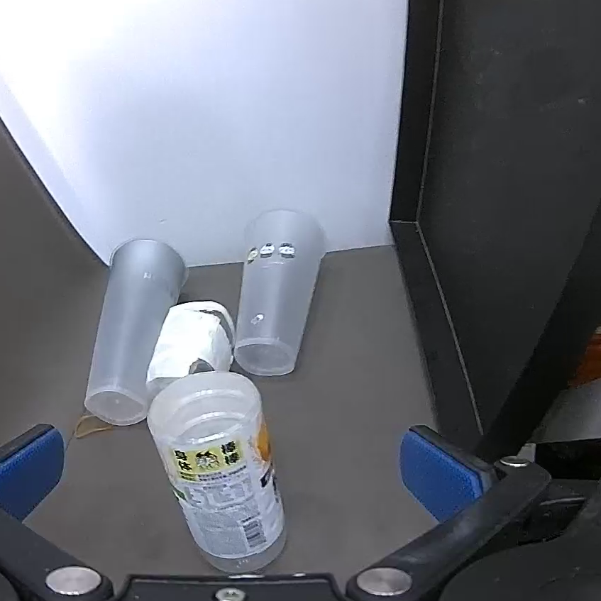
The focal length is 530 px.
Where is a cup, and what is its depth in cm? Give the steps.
Location: (284, 241)
Endpoints: (241, 289), (312, 296)
Size in pixels = sqrt((312 - 241)^2 + (296 - 289)^2) = 71 px
Actual size: about 6.5 cm
Distance = focal length * actual size / size in pixels = 530 * 6.5 / 71 = 48.5 cm
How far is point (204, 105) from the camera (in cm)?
54.1
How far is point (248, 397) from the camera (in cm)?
27.2
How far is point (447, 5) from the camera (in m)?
0.41
